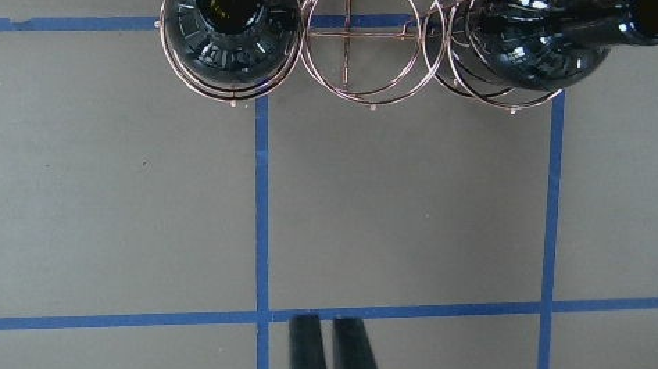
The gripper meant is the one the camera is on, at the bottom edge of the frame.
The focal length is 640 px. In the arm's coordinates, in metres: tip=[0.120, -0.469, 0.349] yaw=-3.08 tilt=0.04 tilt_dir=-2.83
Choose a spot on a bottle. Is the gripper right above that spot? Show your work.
Bottle: pixel (229, 11)
Going straight down, the gripper lands at: (276, 156)
Gap right in the picture ~ -0.024 m
Gap up in the picture ~ 0.093 m
Picture right, in the arm's axes = (cos(yaw), sin(yaw)) = (cos(-3.08), sin(-3.08)) = (-0.998, -0.062)
Picture up, in the arm's axes = (-sin(yaw), cos(yaw)) = (0.062, -0.998)
Move = gap right * picture right + gap up * picture up = -0.024 * (-0.998, -0.062) + 0.093 * (0.062, -0.998) = (0.030, -0.091) m
Goal = tip + move = (0.120, -0.469) + (0.030, -0.091) = (0.150, -0.560) m
Length of the move = sqrt(0.030**2 + (-0.091)**2) = 0.096 m
Lined up (within 0.02 m)? 0.096 >= 0.02, so no
